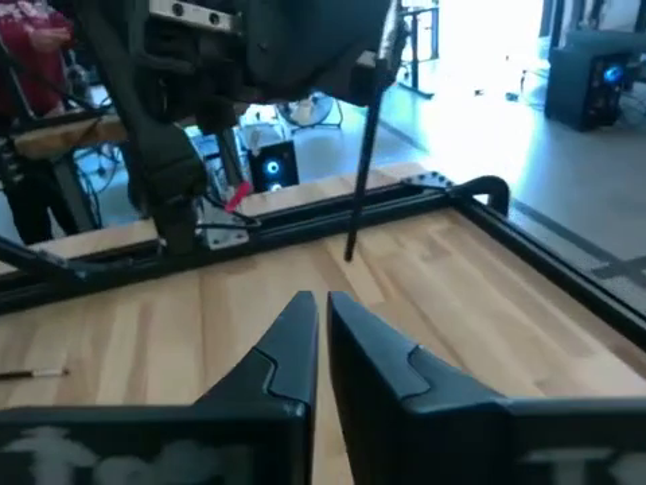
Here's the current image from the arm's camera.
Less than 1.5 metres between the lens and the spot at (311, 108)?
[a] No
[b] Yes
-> a
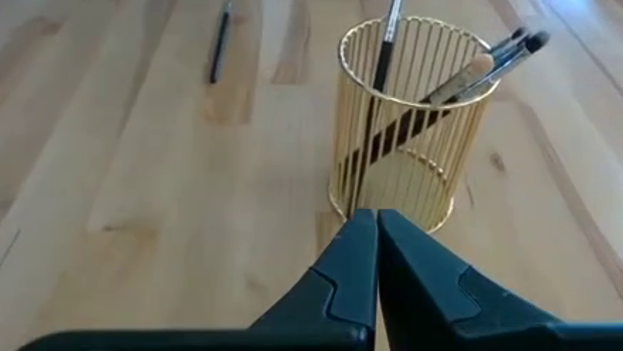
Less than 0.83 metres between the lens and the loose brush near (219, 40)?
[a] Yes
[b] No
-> a
